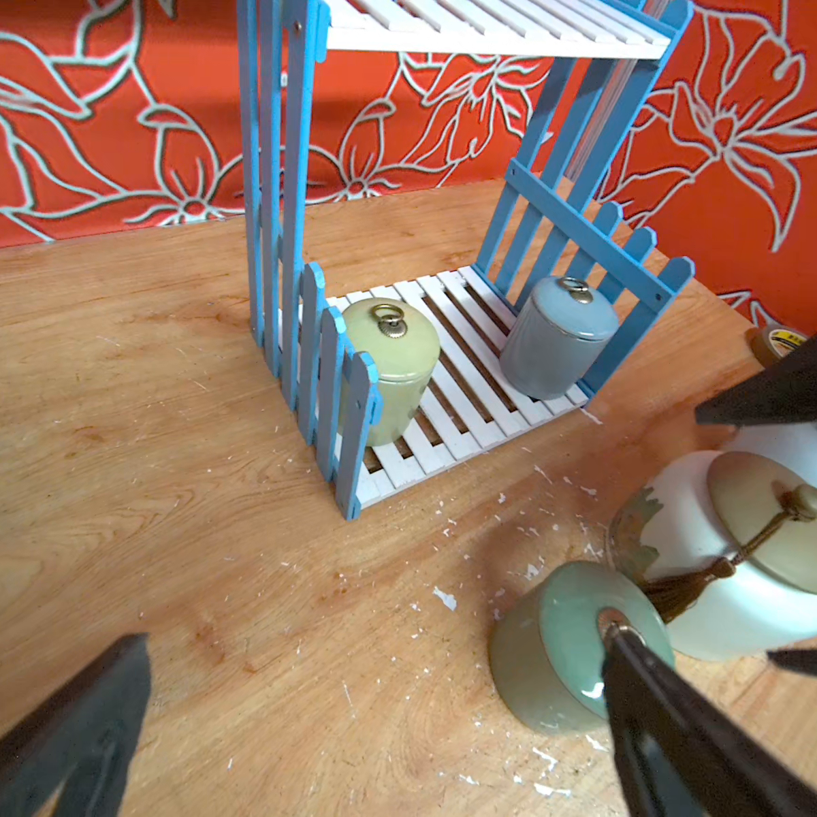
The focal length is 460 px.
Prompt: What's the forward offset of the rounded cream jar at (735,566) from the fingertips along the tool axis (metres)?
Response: 0.150 metres

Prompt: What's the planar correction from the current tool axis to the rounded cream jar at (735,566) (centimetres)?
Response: Right: 23.0 centimetres, down: 13.3 centimetres

